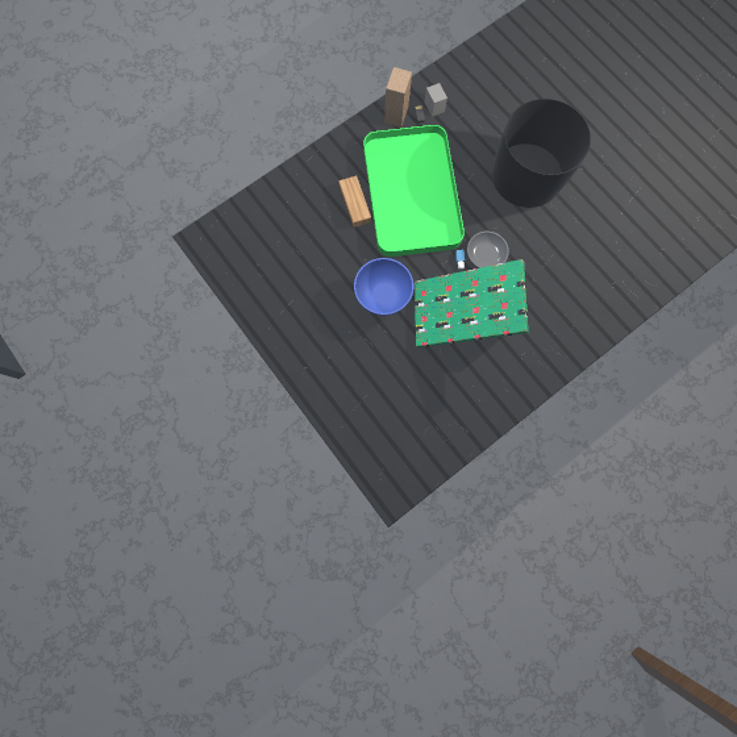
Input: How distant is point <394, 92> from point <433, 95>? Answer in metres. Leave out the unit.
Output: 0.116
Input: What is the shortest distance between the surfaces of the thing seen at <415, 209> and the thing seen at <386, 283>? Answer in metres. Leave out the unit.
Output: 0.031
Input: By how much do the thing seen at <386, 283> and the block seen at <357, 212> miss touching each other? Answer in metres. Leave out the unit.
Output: 0.109
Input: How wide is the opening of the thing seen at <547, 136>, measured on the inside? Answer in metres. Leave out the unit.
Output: 0.169
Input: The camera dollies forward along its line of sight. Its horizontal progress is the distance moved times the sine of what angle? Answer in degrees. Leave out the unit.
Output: 12
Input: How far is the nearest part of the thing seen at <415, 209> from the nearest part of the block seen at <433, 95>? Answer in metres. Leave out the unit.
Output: 0.041
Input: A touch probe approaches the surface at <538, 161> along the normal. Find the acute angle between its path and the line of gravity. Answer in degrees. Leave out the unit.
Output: 0
